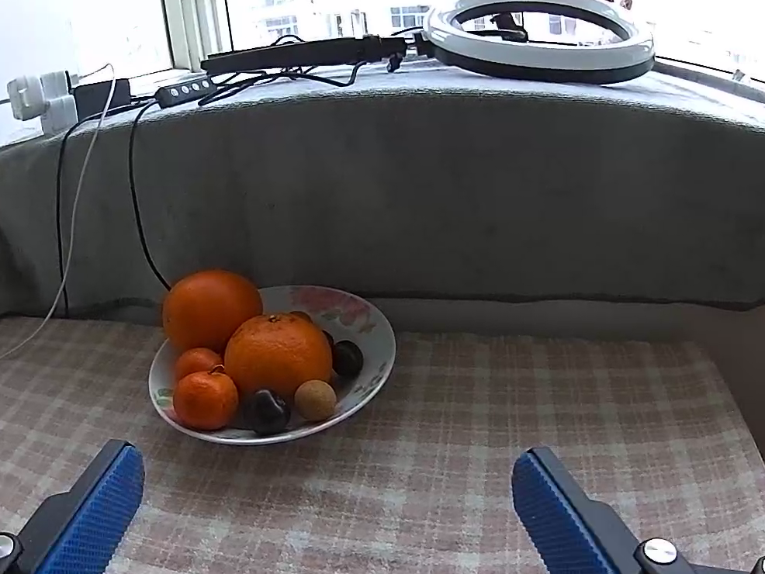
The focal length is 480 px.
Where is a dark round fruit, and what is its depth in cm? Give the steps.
Location: (267, 413)
Edges: (248, 397), (285, 429)
Span in the image = √((285 - 248)² + (429 - 397)²) = 49 px
Real span ≈ 2.8 cm
Distance from the camera = focal length · real span / span in the image = 480 · 2.8 / 49 = 27.4 cm
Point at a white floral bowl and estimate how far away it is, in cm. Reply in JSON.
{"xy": [336, 311], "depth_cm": 38.3}
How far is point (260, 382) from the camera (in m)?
0.291
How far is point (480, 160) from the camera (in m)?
0.314
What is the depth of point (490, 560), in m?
0.214
